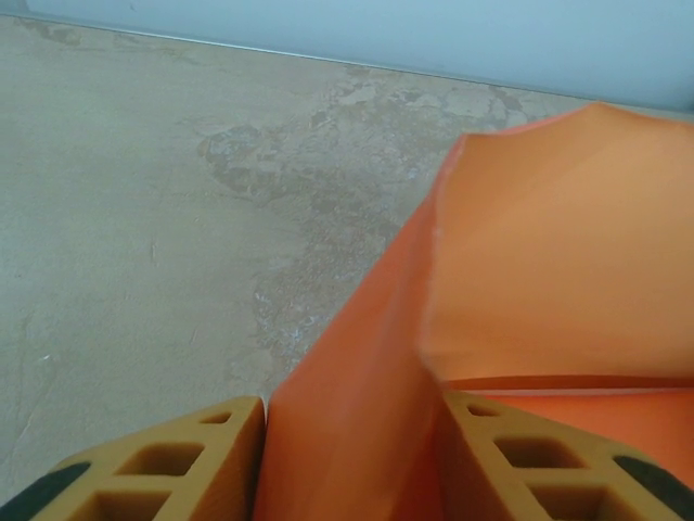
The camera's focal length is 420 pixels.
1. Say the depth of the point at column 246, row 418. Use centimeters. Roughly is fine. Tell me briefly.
Estimated at 8 cm.
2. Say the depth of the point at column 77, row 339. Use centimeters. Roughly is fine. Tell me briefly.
Estimated at 23 cm.
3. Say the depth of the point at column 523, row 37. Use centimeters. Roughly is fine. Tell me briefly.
Estimated at 52 cm.
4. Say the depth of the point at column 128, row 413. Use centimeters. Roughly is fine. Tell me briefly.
Estimated at 21 cm.
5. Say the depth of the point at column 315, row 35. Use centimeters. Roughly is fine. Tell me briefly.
Estimated at 49 cm.
